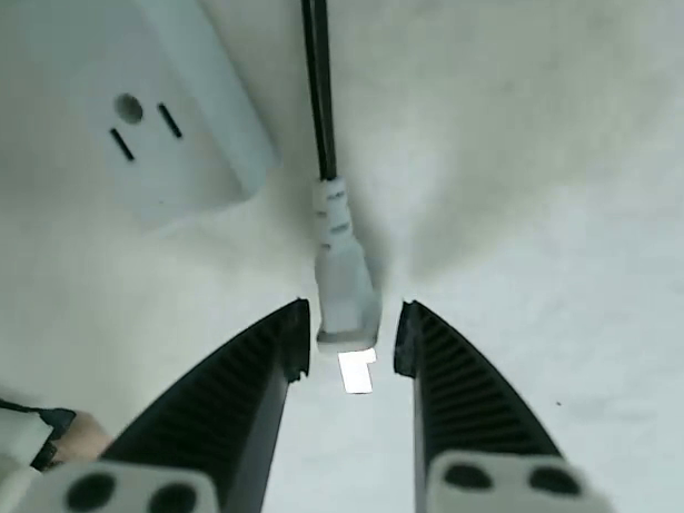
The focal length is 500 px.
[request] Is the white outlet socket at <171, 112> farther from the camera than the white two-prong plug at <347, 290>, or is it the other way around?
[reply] white two-prong plug
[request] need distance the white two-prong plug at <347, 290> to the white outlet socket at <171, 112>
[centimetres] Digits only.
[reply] 5.5
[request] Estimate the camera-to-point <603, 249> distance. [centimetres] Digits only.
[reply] 12.3
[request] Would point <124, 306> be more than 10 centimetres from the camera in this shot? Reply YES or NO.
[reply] YES
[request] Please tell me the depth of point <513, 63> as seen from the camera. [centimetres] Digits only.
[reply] 10.3
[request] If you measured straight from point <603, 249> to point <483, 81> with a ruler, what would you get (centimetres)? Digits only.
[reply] 5.1
